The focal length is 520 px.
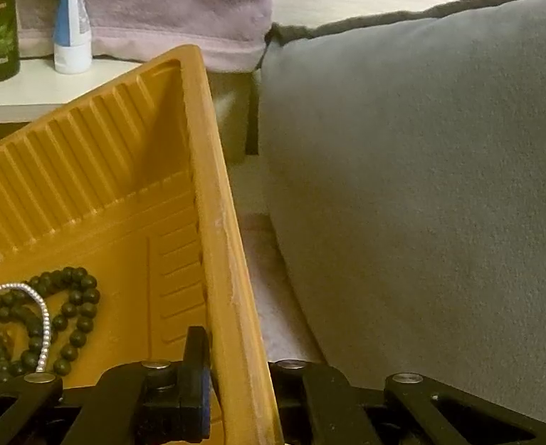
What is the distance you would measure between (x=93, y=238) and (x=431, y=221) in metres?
0.190

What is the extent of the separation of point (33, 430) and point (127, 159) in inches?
10.04

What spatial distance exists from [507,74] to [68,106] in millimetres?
240

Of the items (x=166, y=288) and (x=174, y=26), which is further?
(x=174, y=26)

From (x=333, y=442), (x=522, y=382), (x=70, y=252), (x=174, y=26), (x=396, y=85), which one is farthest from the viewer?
(x=174, y=26)

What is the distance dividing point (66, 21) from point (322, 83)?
17.8 cm

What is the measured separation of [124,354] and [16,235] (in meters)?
0.165

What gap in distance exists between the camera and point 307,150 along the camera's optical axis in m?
0.299

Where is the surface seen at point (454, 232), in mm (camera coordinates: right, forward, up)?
(77, 216, -4)

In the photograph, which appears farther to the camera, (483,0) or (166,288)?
(483,0)

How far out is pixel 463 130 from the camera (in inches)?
8.60

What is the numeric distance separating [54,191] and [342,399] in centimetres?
27.7

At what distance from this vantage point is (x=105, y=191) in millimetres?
317

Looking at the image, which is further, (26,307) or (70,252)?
(70,252)

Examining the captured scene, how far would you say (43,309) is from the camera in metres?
0.256

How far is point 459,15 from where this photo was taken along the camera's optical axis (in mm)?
257

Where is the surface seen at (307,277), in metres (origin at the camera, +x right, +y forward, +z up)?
(0.020, 0.303, -0.031)

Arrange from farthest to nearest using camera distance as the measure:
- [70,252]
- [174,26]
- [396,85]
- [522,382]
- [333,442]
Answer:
[174,26] > [70,252] > [396,85] > [522,382] > [333,442]

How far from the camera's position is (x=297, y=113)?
0.314 m

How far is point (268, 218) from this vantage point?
389 millimetres

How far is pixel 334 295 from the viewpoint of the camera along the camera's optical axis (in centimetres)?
27.9

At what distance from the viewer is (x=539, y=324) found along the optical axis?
184 millimetres

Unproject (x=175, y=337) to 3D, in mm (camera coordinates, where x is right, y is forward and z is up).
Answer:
(-37, 198, -44)
